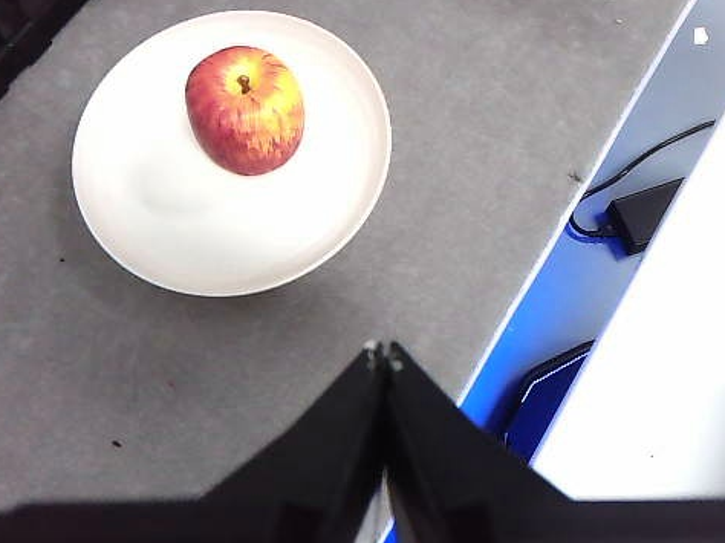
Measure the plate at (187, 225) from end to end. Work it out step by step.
Actual span ≈ 20.1 cm
Opposite edges: (72, 153), (390, 153)
Span in the image = 390 − 72 = 318 px
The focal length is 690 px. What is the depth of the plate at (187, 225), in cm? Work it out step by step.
Distance = focal length × actual span / span in the image = 690 × 20.1 / 318 = 43.6 cm
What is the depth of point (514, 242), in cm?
43.4
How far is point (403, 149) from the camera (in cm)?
46.1
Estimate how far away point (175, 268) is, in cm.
42.2
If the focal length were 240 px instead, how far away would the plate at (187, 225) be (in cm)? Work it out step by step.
Distance = focal length × actual span / span in the image = 240 × 20.1 / 318 = 15.2 cm
